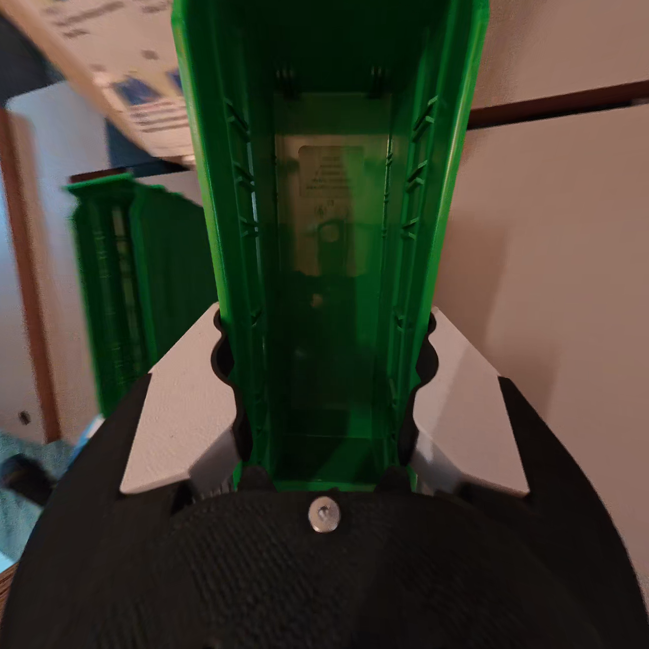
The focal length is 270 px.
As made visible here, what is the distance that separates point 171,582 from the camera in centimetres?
4.2

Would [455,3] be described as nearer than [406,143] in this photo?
Yes

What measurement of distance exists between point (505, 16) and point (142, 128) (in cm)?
40.3

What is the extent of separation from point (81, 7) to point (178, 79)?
0.226ft

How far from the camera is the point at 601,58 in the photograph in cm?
26.9

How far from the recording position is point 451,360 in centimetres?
9.2

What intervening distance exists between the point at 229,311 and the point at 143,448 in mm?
66

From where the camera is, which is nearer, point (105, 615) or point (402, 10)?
point (105, 615)

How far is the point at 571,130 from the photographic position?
28.4 cm

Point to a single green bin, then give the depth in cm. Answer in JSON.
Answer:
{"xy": [326, 175], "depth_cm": 17.4}

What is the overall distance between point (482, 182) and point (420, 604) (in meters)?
0.38

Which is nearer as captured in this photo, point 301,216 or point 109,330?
point 301,216

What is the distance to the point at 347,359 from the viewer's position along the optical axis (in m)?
0.20

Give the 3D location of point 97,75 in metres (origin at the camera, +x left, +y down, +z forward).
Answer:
(0.211, -0.231, 0.253)

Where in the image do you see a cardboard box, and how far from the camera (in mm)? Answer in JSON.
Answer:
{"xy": [105, 70], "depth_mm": 247}

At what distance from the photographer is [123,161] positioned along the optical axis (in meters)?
0.48

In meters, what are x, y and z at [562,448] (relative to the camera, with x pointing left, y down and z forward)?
(-0.057, 0.030, 0.065)

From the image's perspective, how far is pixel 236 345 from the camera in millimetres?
128

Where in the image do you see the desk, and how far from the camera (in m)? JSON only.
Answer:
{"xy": [544, 245], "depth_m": 0.306}

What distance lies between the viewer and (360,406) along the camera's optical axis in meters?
0.21
